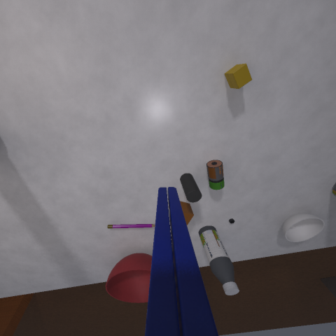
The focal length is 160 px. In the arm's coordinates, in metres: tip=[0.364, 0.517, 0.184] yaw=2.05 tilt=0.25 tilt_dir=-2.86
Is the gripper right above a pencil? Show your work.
Pencil: at (130, 226)
Spot straight below the gripper: (152, 121)
Gap right in the picture ~ -0.069 m
Gap up in the picture ~ -0.287 m
Picture right, in the arm's axes = (cos(yaw), sin(yaw)) = (cos(2.05), sin(2.05)) = (-0.461, 0.887)
Picture up, in the arm's axes = (-sin(yaw), cos(yaw)) = (-0.887, -0.461)
Move = gap right * picture right + gap up * picture up = -0.069 * (-0.461, 0.887) + (-0.287) * (-0.887, -0.461) = (0.286, 0.071) m
Goal = tip + move = (0.364, 0.517) + (0.286, 0.071) = (0.650, 0.588) m
Distance to move = sqrt(0.286**2 + 0.071**2) = 0.295 m
Lined up (within 0.02 m)? 0.295 >= 0.02, so no
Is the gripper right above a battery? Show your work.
Battery: at (216, 174)
Spot straight below the gripper: (152, 121)
Gap right in the picture ~ 0.132 m
Gap up in the picture ~ -0.111 m
Picture right, in the arm's axes = (cos(yaw), sin(yaw)) = (cos(2.05), sin(2.05)) = (-0.461, 0.887)
Picture up, in the arm's axes = (-sin(yaw), cos(yaw)) = (-0.887, -0.461)
Move = gap right * picture right + gap up * picture up = 0.132 * (-0.461, 0.887) + (-0.111) * (-0.887, -0.461) = (0.038, 0.168) m
Goal = tip + move = (0.364, 0.517) + (0.038, 0.168) = (0.402, 0.685) m
Distance to move = sqrt(0.038**2 + 0.168**2) = 0.172 m
Lined up (within 0.02 m)? 0.172 >= 0.02, so no
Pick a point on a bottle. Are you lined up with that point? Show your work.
Bottle: at (218, 259)
Spot straight below the gripper: (152, 121)
Gap right in the picture ~ 0.147 m
Gap up in the picture ~ -0.311 m
Picture right, in the arm's axes = (cos(yaw), sin(yaw)) = (cos(2.05), sin(2.05)) = (-0.461, 0.887)
Picture up, in the arm's axes = (-sin(yaw), cos(yaw)) = (-0.887, -0.461)
Move = gap right * picture right + gap up * picture up = 0.147 * (-0.461, 0.887) + (-0.311) * (-0.887, -0.461) = (0.208, 0.274) m
Goal = tip + move = (0.364, 0.517) + (0.208, 0.274) = (0.572, 0.791) m
Distance to move = sqrt(0.208**2 + 0.274**2) = 0.344 m
Lined up (within 0.02 m)? 0.344 >= 0.02, so no
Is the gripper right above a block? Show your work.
Block: at (238, 76)
Spot straight below the gripper: (152, 121)
Gap right in the picture ~ 0.136 m
Gap up in the picture ~ 0.073 m
Picture right, in the arm's axes = (cos(yaw), sin(yaw)) = (cos(2.05), sin(2.05)) = (-0.461, 0.887)
Picture up, in the arm's axes = (-sin(yaw), cos(yaw)) = (-0.887, -0.461)
Move = gap right * picture right + gap up * picture up = 0.136 * (-0.461, 0.887) + 0.073 * (-0.887, -0.461) = (-0.127, 0.087) m
Goal = tip + move = (0.364, 0.517) + (-0.127, 0.087) = (0.237, 0.604) m
Distance to move = sqrt((-0.127)**2 + 0.087**2) = 0.154 m
Lined up (within 0.02 m)? 0.154 >= 0.02, so no
